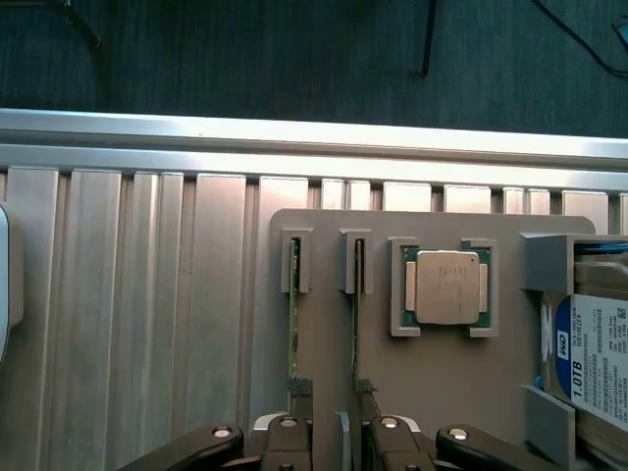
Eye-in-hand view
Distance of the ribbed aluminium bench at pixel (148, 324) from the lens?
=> 0.242 m
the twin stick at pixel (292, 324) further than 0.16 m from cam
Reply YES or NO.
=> YES
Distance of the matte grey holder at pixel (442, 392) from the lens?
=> 0.237 m
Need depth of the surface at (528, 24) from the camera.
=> 1.165 m
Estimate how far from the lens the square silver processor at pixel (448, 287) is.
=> 0.226 m
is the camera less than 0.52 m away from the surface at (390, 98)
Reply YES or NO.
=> NO
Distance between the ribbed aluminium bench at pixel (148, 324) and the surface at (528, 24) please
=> 1.392 m
